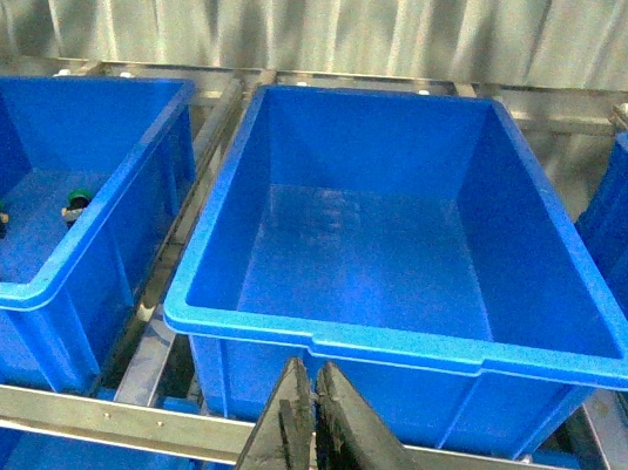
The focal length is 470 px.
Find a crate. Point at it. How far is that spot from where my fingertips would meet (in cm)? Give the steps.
Where the fingertips would meet: pixel (306, 367), depth ≈ 10.2 cm
Crate: pixel (386, 235), depth ≈ 72.2 cm
Ahead = object depth − fingertip depth = 72.2 − 10.2 = 62.0 cm
Right of the fingertips ≈ 17.8 cm
Down from the fingertips ≈ -7.4 cm
Distance = √(ahead² + right² + down²) = √(62.0² + 17.8² + (-7.4)²) = 64.9 cm
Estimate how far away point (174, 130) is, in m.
0.654
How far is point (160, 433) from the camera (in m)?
0.453
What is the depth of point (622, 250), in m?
0.552
